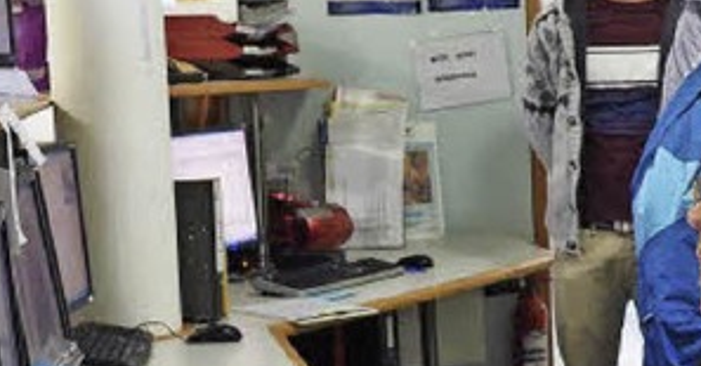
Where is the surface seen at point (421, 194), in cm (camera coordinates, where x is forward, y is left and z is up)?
(446, -21, -3)

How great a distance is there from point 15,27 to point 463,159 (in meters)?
1.74

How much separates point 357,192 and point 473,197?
492 millimetres

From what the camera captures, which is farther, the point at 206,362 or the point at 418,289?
the point at 418,289

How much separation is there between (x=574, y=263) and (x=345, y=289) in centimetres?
64

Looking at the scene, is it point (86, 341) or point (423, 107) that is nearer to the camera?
point (86, 341)

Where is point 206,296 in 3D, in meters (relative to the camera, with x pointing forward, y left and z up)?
(3.29, 0.31, -0.24)

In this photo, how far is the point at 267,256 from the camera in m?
3.96

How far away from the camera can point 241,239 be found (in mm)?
3866

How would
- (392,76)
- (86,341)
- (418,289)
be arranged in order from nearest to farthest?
(86,341), (418,289), (392,76)

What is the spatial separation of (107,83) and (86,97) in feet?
0.17

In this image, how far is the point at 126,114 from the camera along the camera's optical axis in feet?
10.2

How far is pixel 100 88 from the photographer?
10.1 feet

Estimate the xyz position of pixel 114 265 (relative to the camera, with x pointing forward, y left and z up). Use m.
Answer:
(3.14, 0.48, -0.17)

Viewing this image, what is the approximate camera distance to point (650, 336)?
127 inches

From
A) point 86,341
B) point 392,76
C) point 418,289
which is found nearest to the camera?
point 86,341

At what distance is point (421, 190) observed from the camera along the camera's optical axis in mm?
4457

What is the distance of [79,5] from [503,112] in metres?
1.89

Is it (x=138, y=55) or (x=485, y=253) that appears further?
(x=485, y=253)

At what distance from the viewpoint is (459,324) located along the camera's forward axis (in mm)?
4395

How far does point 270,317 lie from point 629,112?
3.69 ft

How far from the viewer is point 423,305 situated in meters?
3.95

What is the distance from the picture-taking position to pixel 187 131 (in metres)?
3.93
